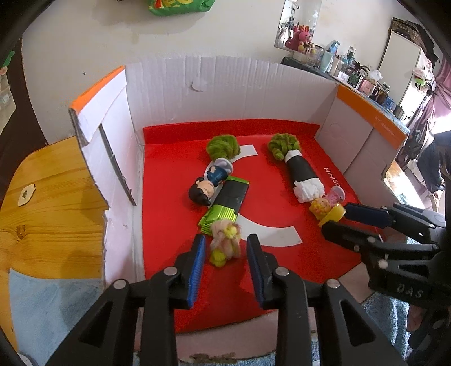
The width across the green fuzzy ball seen at <224, 145> works out to 3.5 centimetres.
The green fuzzy ball seen at <224, 145> lies at roughly 17.0 centimetres from the camera.
